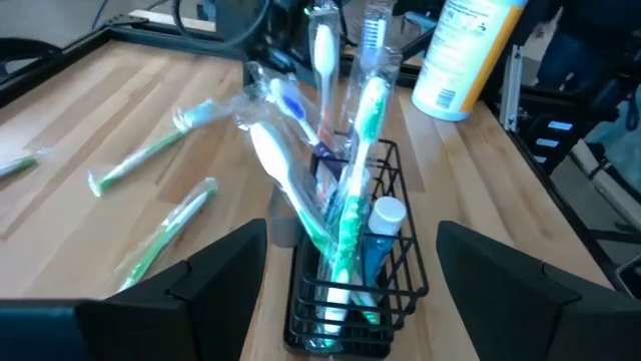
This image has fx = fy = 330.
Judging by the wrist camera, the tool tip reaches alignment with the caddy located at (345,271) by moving down.
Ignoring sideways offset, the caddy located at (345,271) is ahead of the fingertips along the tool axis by 7.6 cm.
